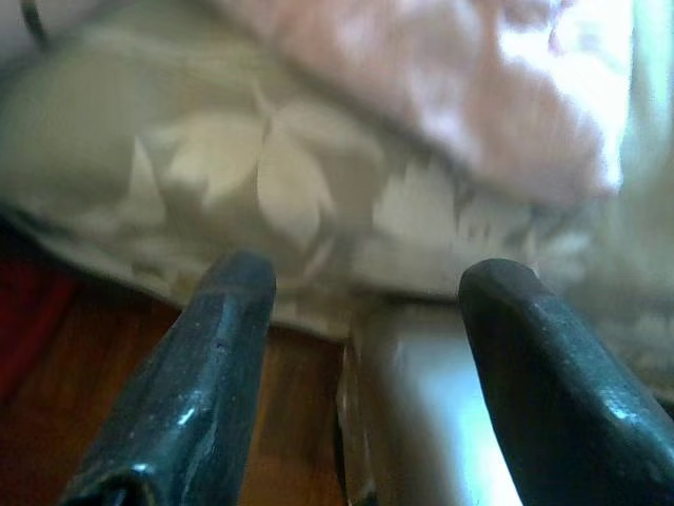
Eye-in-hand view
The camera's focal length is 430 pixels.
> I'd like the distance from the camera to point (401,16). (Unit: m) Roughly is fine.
Maybe 0.13m.
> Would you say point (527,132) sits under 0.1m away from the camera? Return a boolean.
false
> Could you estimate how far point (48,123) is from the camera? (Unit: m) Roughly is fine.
That's 0.16m.
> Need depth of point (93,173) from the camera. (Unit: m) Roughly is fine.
It's roughly 0.17m from the lens.
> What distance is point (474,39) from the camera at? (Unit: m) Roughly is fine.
Close to 0.13m.
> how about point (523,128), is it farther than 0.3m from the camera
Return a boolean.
false
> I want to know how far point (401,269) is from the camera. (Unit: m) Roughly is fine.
It's 0.19m away.
